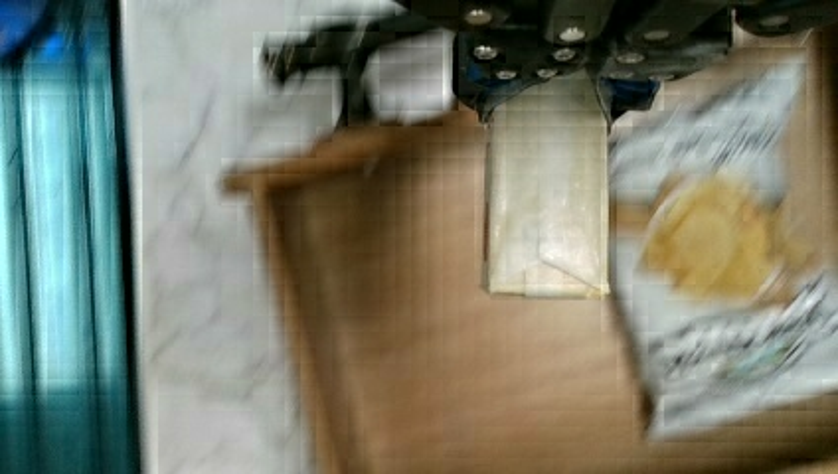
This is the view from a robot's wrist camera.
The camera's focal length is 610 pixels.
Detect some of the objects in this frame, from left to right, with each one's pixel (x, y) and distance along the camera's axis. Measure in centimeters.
brown cardboard box: [372, 237], 37.8 cm
chip bag: [724, 279], 33.3 cm

